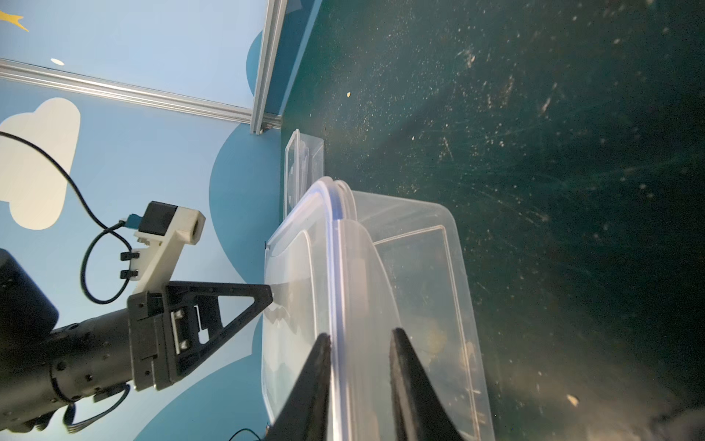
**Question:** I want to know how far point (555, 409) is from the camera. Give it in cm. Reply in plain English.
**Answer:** From the viewpoint of this photo, point (555, 409) is 10.1 cm away.

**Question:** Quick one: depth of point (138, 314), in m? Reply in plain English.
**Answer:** Point (138, 314) appears at a camera distance of 0.190 m.

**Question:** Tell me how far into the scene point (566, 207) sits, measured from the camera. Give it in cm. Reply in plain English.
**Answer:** From where the picture was taken, point (566, 207) is about 10.1 cm away.

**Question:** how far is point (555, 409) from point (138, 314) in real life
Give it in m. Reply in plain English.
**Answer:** distance from point (138, 314) to point (555, 409) is roughly 0.264 m

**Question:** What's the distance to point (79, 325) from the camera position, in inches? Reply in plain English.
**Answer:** The range from the camera to point (79, 325) is 7.9 in.

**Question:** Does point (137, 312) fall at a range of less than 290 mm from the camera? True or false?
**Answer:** true

